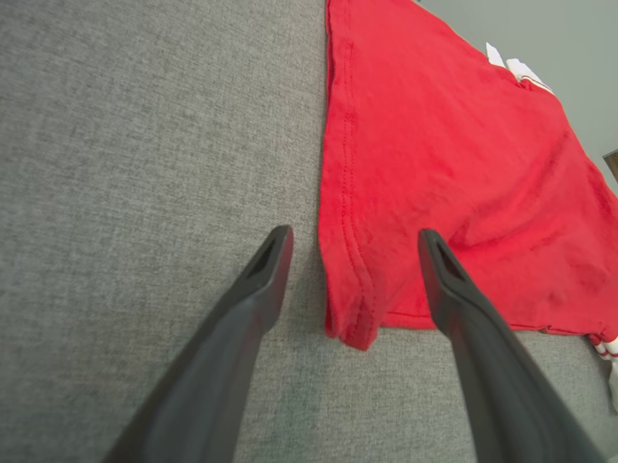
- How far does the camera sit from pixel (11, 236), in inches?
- 3.6 in
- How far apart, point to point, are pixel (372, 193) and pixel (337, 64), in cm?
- 7.5 cm
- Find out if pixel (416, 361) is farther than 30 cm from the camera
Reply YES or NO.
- NO
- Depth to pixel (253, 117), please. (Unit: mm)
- 137 mm
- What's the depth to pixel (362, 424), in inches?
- 4.8 in
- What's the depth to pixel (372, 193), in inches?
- 6.0 in
